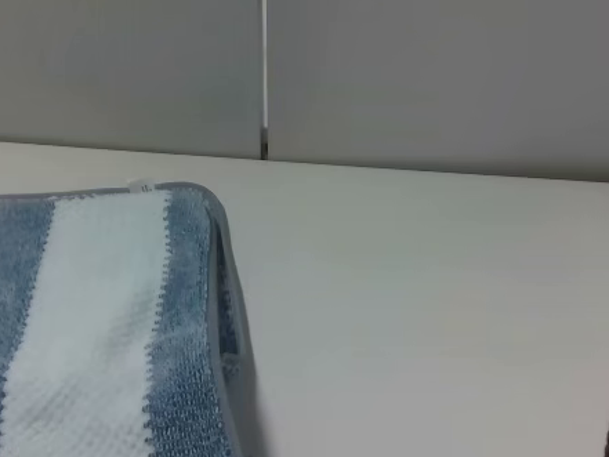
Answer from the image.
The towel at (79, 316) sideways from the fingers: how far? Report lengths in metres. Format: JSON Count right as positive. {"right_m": -0.108}
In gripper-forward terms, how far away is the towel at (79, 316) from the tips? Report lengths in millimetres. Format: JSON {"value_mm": 370}
